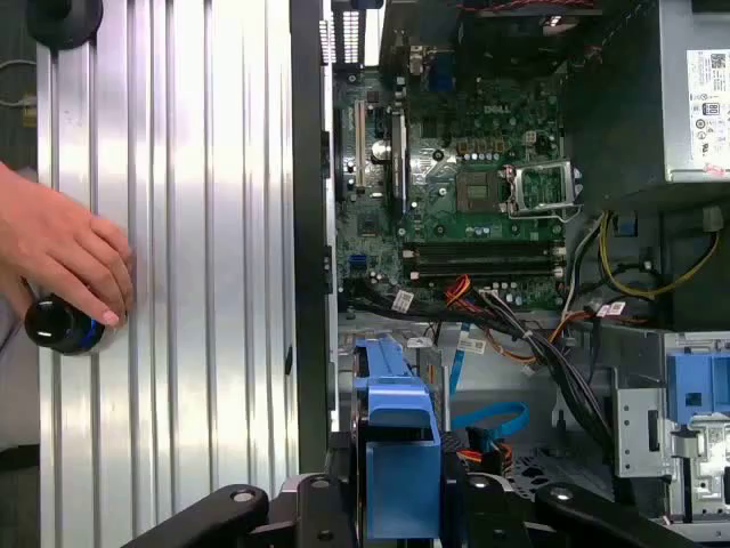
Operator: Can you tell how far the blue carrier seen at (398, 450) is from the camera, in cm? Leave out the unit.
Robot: 12.3
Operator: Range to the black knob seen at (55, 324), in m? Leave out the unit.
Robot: 0.411
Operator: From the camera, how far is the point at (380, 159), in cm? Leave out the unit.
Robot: 44.5
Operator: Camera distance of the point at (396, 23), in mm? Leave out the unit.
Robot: 381
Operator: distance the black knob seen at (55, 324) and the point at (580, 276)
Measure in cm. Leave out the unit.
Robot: 50.7
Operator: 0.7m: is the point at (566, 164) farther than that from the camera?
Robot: no
